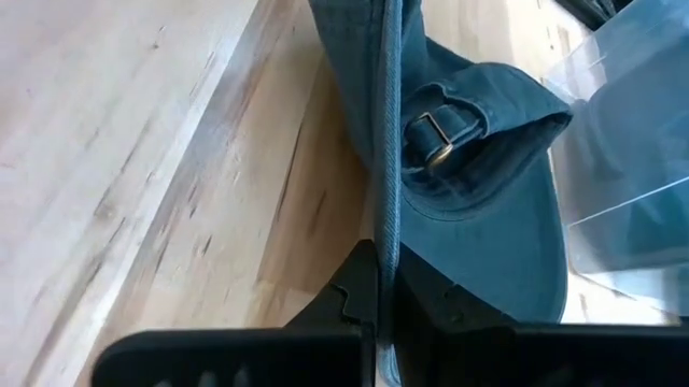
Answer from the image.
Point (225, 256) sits 142 mm from the camera.
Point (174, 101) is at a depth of 157 mm.
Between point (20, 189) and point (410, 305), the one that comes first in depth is point (410, 305).
